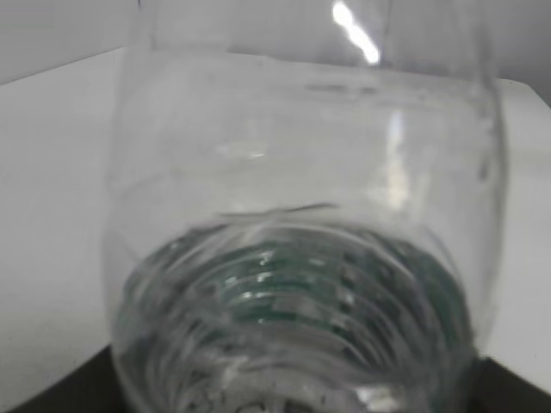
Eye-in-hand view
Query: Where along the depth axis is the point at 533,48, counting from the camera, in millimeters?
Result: 601
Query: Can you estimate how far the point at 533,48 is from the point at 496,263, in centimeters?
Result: 48.3
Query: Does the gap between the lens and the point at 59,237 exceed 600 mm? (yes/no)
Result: No
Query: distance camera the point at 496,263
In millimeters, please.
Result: 255
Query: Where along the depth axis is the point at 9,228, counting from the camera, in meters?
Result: 0.241
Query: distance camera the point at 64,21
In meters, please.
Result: 0.541
